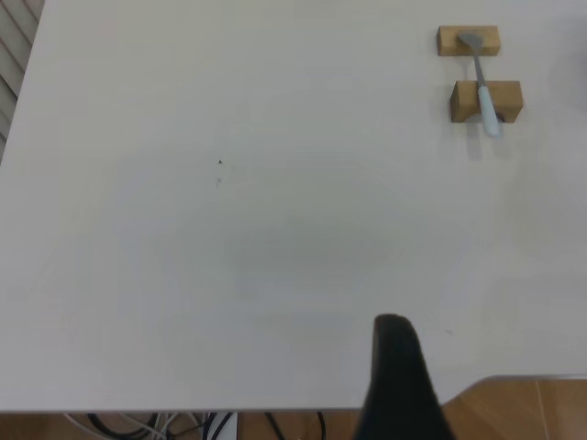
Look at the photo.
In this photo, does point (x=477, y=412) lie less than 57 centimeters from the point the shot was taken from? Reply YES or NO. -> NO
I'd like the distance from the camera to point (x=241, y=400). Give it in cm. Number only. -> 46
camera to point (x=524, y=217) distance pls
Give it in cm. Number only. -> 52
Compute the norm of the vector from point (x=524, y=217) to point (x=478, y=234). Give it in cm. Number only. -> 5
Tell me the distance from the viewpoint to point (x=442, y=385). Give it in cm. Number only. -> 46
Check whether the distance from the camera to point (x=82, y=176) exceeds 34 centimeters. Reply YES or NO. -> YES
